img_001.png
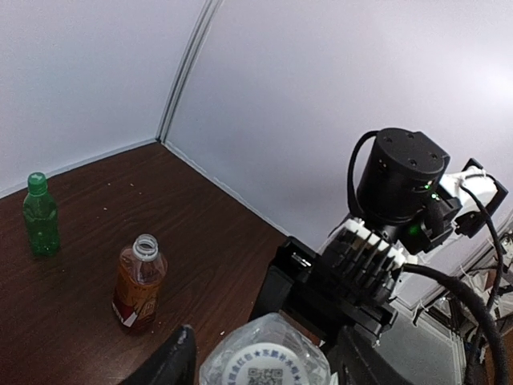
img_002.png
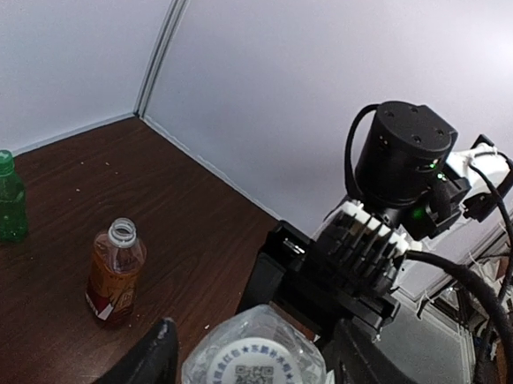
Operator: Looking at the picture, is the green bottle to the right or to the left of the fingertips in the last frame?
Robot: left
